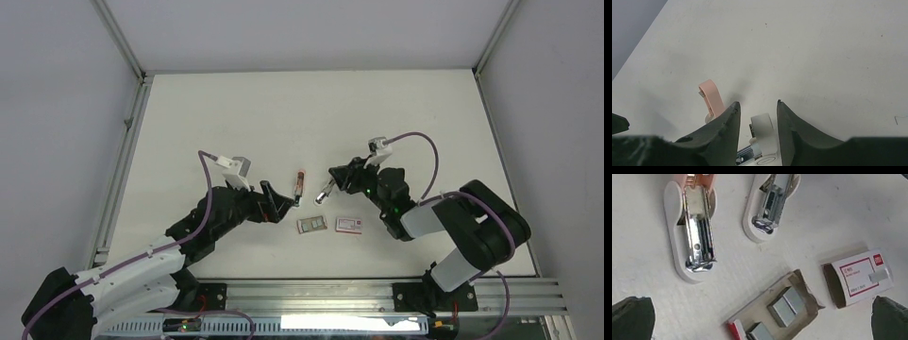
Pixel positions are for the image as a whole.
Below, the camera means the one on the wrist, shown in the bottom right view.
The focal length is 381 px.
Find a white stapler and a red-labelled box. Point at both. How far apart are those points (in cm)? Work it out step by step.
White stapler: pixel (778, 188), depth ≈ 28.9 cm
Red-labelled box: pixel (861, 276), depth ≈ 32.4 cm
Offset in the image plane ≈ 10.0 cm
Depth offset = 32.4 − 28.9 = 3.5 cm
Total distance = √(offset in the image plane² + depth offset²) = √(10.0² + 3.5²) = 10.6 cm
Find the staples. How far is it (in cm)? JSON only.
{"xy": [786, 304], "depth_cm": 28.1}
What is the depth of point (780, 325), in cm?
27.8
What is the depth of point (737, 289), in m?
0.270
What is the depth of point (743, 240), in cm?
28.3
